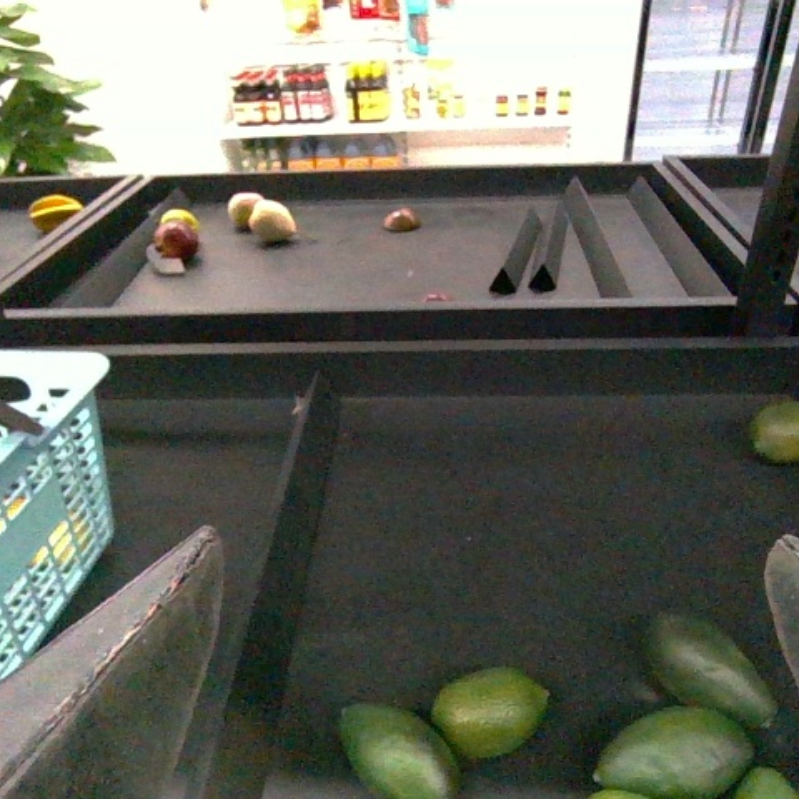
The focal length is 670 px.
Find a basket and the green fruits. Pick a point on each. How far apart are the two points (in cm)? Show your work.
Basket: at (7, 501), depth ≈ 46.2 cm
Green fruits: at (490, 711), depth ≈ 45.2 cm
Difference in the image plane ≈ 36.7 cm
Depth difference = 46.2 - 45.2 = 1.0 cm
Total distance = sqrt(difference in the image plane^2 + depth difference^2) = sqrt(36.7^2 + 1.0^2) = 36.7 cm
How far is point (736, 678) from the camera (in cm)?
46.0
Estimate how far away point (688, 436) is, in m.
0.787
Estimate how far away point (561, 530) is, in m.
0.666
